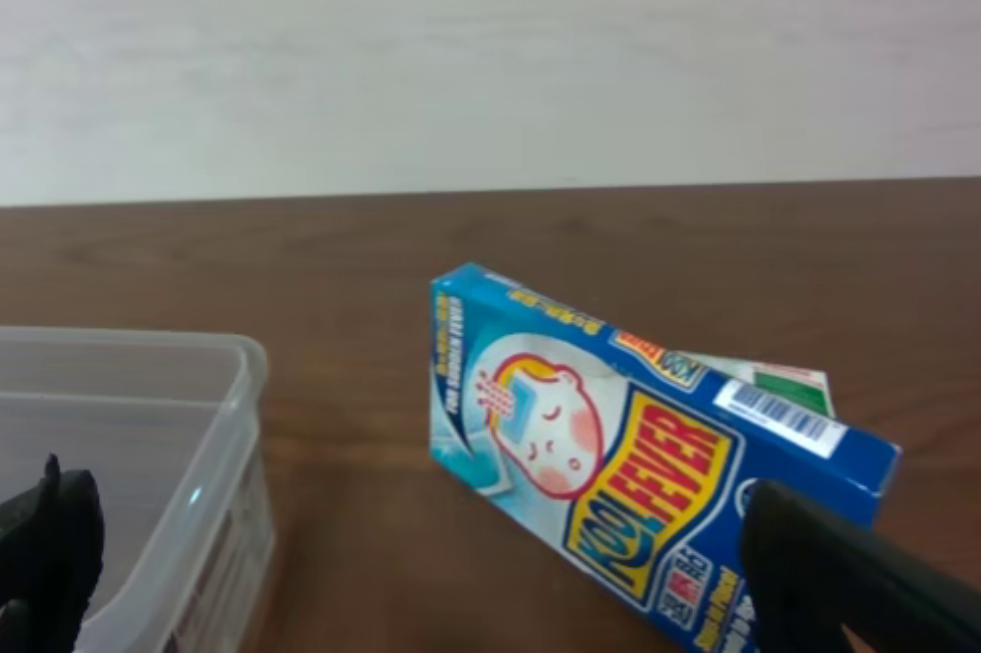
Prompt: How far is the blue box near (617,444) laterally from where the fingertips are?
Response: right: 7.0 centimeters

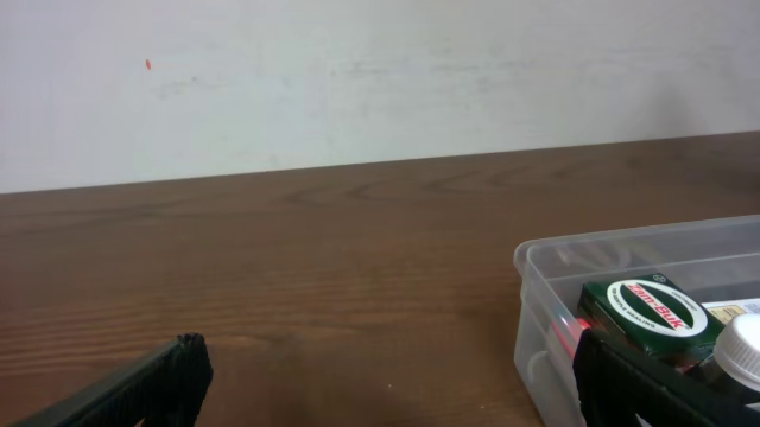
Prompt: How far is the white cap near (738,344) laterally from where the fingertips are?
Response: right: 15.1 centimeters

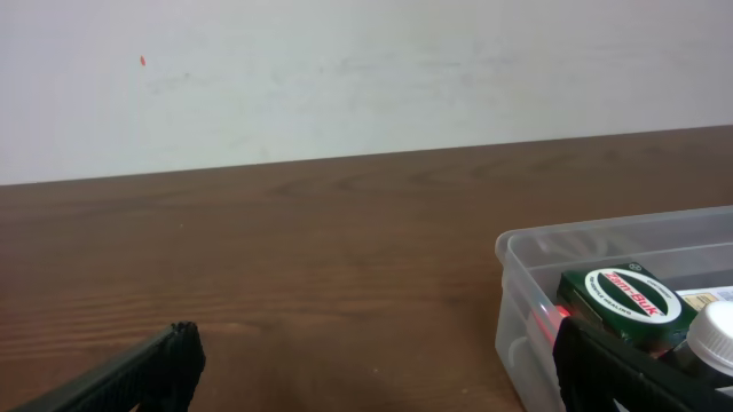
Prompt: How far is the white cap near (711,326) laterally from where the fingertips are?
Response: right: 15.2 centimeters

